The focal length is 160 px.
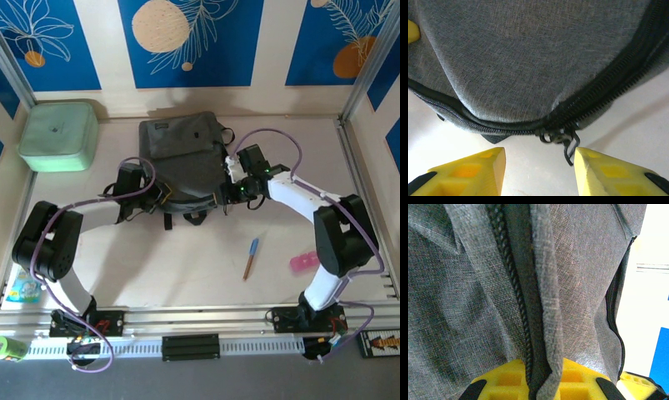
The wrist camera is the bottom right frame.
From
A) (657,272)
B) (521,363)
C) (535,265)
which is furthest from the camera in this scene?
(657,272)

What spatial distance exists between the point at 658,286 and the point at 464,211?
0.81 meters

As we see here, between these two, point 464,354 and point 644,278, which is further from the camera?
point 644,278

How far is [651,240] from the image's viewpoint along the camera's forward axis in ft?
1.76

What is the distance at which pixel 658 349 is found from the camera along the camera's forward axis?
1.999 ft

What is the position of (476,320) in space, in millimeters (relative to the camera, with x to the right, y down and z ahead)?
(-35, 10, 89)

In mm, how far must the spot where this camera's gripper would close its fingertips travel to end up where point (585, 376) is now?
34

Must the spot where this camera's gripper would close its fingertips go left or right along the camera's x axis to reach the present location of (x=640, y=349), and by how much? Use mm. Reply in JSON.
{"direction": "right", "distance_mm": 407}

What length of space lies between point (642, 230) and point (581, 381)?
1.955 ft

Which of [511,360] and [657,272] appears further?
[657,272]

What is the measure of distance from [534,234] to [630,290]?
30.96 inches

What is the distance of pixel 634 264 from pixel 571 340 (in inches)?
25.23

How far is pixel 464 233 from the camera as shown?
54mm

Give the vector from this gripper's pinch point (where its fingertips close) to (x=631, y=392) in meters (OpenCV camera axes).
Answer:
(0.130, 0.093, 0.131)

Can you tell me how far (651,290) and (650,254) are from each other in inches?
6.07

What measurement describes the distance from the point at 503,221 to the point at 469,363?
0.265ft

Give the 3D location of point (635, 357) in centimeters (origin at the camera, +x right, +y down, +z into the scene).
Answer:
(39.0, 22.4, 64.1)

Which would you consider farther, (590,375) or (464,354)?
(464,354)

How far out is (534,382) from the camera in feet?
0.20

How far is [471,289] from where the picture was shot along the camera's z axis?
0.269ft

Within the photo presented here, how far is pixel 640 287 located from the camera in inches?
27.46

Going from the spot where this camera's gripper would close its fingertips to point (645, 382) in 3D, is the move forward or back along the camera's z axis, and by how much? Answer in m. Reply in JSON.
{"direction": "forward", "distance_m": 0.133}

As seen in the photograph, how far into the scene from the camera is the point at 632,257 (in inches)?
22.32

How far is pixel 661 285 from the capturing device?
659 mm

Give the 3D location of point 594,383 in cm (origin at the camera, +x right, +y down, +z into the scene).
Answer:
(2.1, 3.1, 6.0)

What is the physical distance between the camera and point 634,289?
27.86 inches

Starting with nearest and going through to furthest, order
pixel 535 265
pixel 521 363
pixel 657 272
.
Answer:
pixel 535 265 → pixel 521 363 → pixel 657 272
